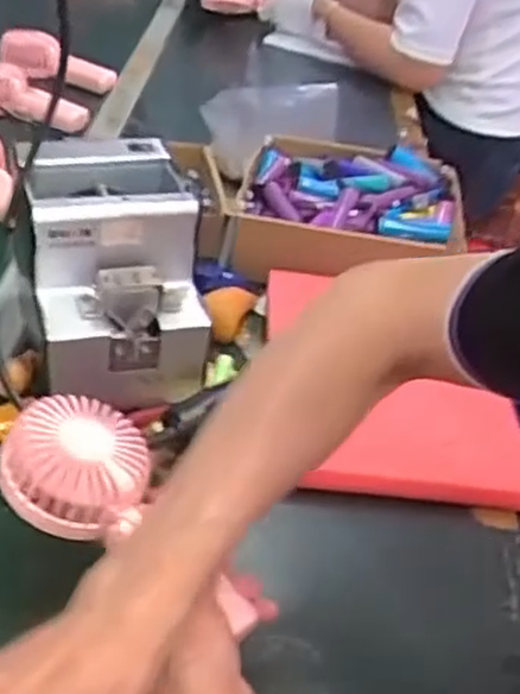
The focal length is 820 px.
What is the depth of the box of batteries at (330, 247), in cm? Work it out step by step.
Edges: (223, 236), (462, 211)
Real span ≈ 25.0 cm
Span in pixels = sqrt((462 - 223)^2 + (236 - 211)^2) = 240 px
Depth = focal length * real span / span in pixels = 820 * 25.0 / 240 = 85.4 cm
